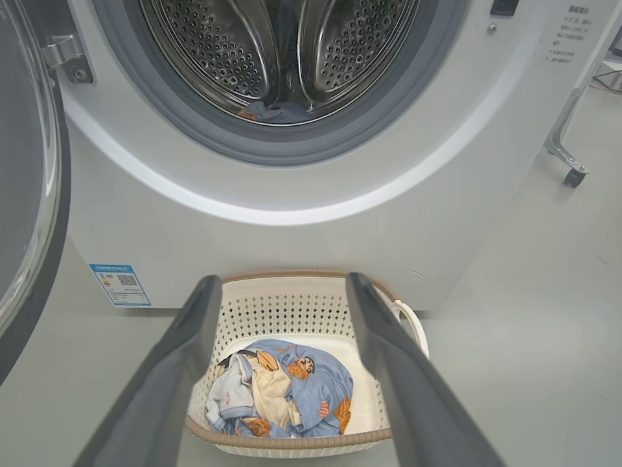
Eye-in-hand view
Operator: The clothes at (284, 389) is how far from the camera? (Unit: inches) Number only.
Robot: 16.4
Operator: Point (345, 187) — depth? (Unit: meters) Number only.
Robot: 0.398
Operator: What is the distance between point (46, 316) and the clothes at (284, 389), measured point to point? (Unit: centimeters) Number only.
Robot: 43.1
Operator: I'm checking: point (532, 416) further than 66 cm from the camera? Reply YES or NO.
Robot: NO
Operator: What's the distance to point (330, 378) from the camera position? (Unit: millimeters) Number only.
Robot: 433
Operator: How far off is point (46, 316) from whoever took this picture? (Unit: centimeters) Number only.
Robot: 49.8
